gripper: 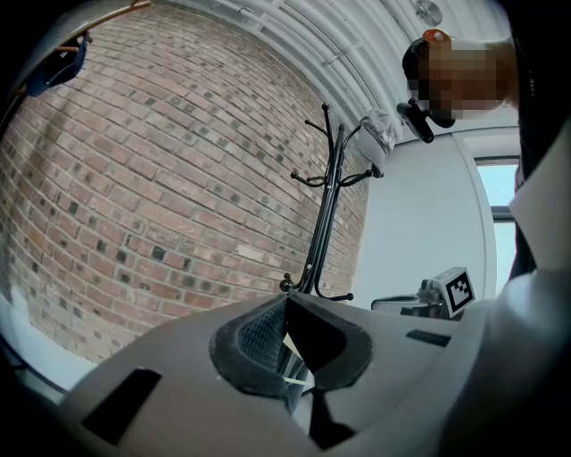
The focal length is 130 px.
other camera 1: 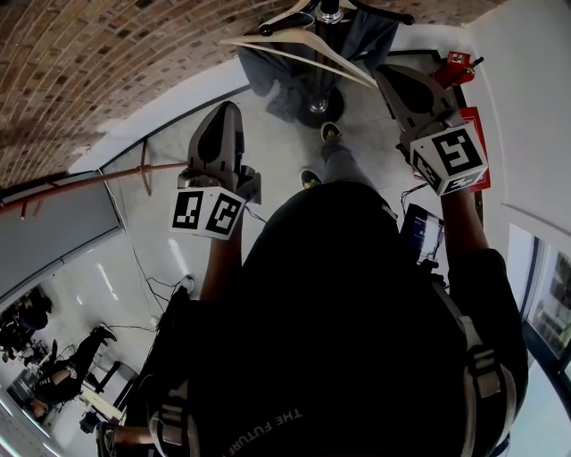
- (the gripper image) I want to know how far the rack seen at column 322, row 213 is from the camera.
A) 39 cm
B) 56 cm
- A
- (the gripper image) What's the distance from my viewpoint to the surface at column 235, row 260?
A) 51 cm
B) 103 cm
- A
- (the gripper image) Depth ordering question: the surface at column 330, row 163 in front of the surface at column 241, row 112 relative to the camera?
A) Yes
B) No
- A
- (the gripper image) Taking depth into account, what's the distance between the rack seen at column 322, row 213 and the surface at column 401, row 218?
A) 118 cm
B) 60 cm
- A
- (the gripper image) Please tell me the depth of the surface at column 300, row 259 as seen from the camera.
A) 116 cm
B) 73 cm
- B
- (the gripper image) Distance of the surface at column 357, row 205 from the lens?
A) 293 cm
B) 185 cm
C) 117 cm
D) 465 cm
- C
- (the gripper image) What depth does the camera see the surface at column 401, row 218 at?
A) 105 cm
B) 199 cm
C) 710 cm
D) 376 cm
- A
